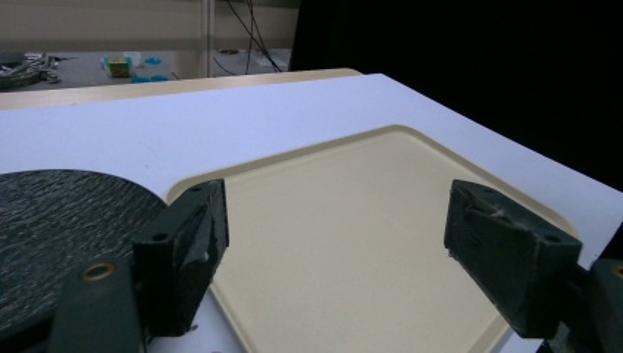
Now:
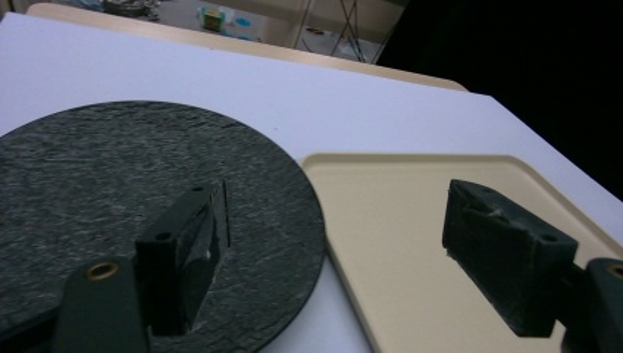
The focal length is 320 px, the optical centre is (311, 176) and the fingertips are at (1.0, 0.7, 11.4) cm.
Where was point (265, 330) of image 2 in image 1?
out of view
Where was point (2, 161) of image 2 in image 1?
out of view
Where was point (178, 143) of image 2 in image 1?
[23, 212]
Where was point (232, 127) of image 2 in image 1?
[86, 178]
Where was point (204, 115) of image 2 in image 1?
[52, 175]
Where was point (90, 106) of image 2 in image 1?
out of view
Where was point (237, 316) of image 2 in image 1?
out of view
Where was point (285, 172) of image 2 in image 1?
[145, 207]
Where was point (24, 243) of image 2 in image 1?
out of view
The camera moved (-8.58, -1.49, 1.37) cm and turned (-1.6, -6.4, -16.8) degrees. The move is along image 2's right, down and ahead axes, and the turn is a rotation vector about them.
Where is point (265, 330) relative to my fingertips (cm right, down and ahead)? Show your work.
In image 1: out of view, so can't triangulate
Estimated depth ≈ 17.2 cm
Right of the camera = (x - centre x) * depth / focal length = (265 - 311) * 17.2 / 320 = -2.5 cm
Down from the camera = (y - centre y) * depth / focal length = (330 - 176) * 17.2 / 320 = 8.3 cm
Offset = (right, down, depth) - fingertips = (-2.5, 8.3, 17.2) - (1.0, 0.7, 11.4) = (-3.5, 7.6, 5.8) cm
Would the fingertips close on that exact spot? no
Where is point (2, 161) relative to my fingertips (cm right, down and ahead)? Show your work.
In image 1: out of view, so can't triangulate
Estimated depth ≈ 19.1 cm
Right of the camera ≈ -18.6 cm
Down from the camera ≈ -0.9 cm
Offset = (right, down, depth) - fingertips = (-18.6, -0.9, 19.1) - (1.0, 0.7, 11.4) = (-19.6, -1.6, 7.7) cm
Would the fingertips close on that exact spot? no
